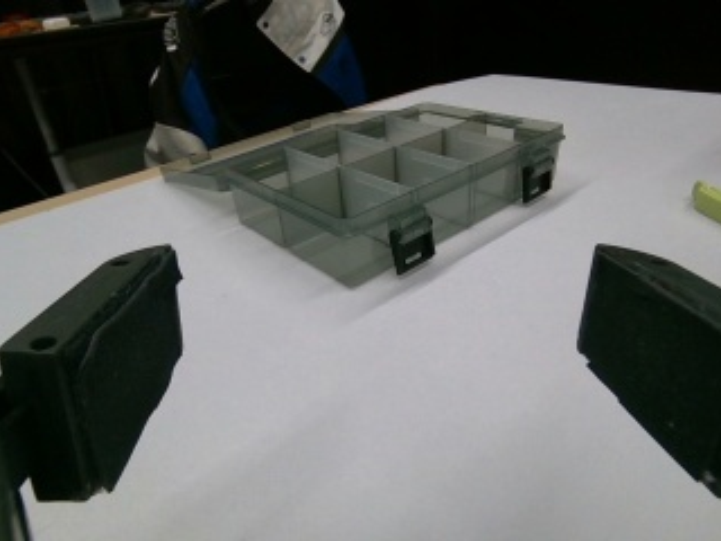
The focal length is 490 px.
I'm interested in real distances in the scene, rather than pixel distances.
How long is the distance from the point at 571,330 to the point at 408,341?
0.072 m

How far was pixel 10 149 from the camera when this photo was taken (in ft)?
4.704

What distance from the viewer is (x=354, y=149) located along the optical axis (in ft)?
1.186

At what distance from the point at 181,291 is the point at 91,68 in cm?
155.7

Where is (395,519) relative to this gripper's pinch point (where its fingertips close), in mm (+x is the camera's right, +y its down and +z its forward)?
(4, 74, 36)

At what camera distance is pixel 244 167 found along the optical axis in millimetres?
332

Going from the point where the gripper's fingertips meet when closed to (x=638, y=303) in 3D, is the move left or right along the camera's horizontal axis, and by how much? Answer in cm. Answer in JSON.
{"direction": "right", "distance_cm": 3.8}

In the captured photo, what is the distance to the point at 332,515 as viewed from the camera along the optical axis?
151 millimetres

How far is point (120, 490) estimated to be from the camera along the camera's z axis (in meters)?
0.162

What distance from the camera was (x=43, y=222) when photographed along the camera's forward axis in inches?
14.39

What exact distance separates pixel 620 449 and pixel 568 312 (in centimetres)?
7.6

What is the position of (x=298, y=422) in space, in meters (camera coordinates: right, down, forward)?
(-0.023, 0.057, 0.183)

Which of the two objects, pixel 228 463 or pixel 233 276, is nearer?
pixel 228 463

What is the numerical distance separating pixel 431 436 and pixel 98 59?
1.706 m

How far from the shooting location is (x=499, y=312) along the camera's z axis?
0.760ft

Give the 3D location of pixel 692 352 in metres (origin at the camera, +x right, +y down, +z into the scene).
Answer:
(0.048, 0.012, 0.071)

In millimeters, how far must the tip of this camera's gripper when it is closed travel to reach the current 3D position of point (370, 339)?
114

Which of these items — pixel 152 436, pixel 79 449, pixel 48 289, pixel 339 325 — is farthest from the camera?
pixel 48 289

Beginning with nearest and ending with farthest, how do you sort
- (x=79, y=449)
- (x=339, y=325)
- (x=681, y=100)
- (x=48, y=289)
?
(x=79, y=449)
(x=339, y=325)
(x=48, y=289)
(x=681, y=100)

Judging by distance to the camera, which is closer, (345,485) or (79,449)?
(79,449)

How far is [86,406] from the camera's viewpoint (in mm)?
64

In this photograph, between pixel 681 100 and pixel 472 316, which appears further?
pixel 681 100

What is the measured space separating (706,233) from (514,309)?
0.453 ft

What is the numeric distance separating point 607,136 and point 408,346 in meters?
0.328

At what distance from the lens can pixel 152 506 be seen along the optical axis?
0.156m

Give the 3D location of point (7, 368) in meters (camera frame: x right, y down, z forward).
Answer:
(-0.045, 0.013, 0.061)

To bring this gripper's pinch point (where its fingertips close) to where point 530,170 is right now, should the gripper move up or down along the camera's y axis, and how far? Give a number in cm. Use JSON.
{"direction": "up", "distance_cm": 6.6}
